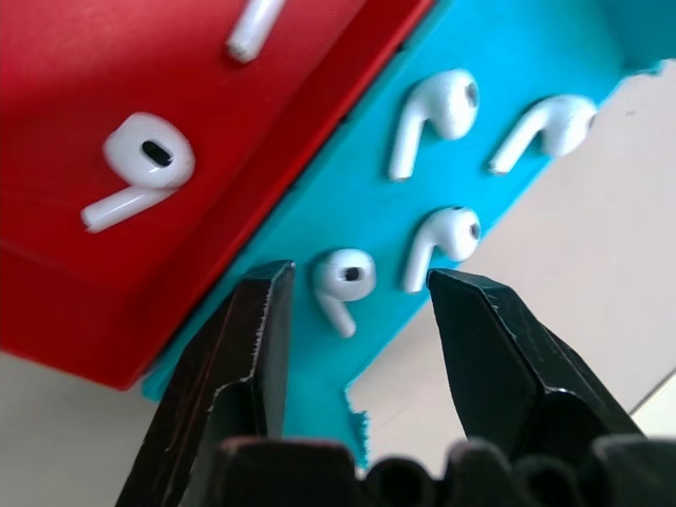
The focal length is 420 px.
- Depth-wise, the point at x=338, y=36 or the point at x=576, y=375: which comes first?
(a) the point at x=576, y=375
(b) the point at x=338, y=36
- (a)
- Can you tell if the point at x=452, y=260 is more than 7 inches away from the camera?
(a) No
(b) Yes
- (a)
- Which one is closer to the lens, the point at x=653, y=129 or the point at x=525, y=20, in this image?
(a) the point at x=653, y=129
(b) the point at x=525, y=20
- (b)
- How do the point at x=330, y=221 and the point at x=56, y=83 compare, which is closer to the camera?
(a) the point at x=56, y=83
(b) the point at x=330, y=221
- (a)
